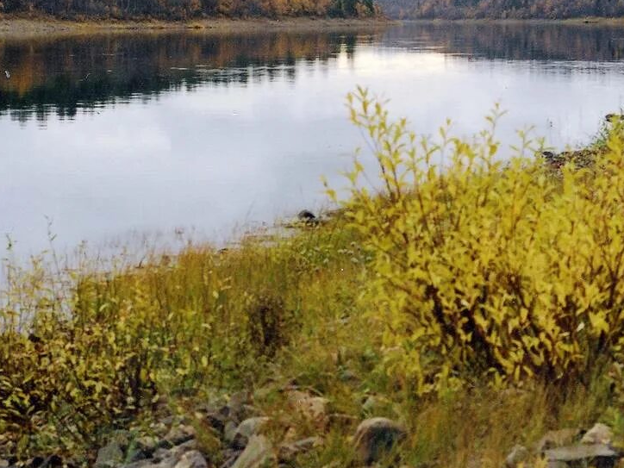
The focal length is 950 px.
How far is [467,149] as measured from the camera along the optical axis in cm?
670

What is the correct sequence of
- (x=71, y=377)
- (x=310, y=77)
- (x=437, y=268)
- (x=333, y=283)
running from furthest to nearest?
(x=310, y=77), (x=333, y=283), (x=71, y=377), (x=437, y=268)

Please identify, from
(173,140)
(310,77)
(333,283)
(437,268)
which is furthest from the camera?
(310,77)

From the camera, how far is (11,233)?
17.8m

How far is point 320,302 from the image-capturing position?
10.2 m

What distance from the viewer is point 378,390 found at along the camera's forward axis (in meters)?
7.31

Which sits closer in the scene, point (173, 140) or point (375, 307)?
point (375, 307)

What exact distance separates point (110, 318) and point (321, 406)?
10.9 feet

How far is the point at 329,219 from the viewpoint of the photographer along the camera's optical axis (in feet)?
56.7

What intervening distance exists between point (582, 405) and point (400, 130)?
229 cm

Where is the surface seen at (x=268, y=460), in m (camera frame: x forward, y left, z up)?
(6.56, 0.30, -1.55)

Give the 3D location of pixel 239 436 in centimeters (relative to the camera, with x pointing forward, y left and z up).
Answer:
(732, 55, -155)

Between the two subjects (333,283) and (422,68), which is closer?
(333,283)

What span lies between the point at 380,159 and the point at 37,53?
233ft

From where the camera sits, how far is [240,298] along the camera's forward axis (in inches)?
405

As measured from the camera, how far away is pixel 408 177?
71.3 ft

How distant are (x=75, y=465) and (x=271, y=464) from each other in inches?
79.6

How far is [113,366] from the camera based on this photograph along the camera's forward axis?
27.3ft

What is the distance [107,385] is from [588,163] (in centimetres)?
1435

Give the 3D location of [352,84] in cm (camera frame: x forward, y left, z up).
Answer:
(5059, -219, 797)

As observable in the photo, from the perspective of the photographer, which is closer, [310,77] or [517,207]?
[517,207]

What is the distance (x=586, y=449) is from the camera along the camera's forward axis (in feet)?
18.0

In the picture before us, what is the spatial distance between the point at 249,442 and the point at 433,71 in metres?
53.9
